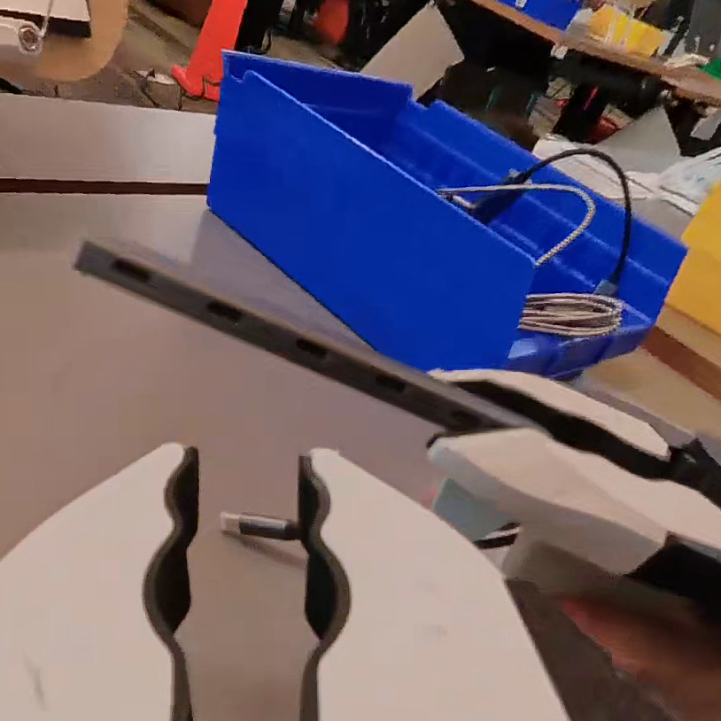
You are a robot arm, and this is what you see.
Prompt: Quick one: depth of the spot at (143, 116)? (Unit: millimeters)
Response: I'd say 700 millimeters.

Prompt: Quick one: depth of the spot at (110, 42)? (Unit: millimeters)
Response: I'd say 449 millimeters.

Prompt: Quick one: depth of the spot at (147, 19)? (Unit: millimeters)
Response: I'd say 4412 millimeters.

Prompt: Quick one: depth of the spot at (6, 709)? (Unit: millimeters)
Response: I'd say 64 millimeters.

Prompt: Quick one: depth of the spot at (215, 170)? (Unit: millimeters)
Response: I'd say 562 millimeters.

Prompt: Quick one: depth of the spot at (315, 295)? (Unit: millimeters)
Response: I'd say 516 millimeters.

